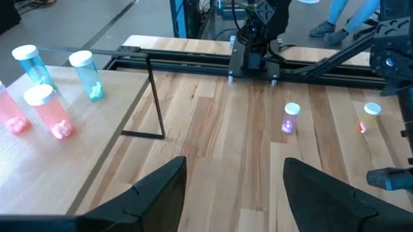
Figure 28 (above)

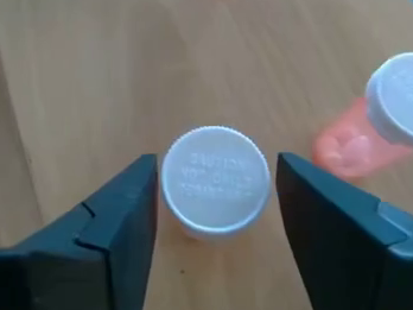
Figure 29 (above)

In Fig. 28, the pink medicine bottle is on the right.
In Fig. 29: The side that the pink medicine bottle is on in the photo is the right.
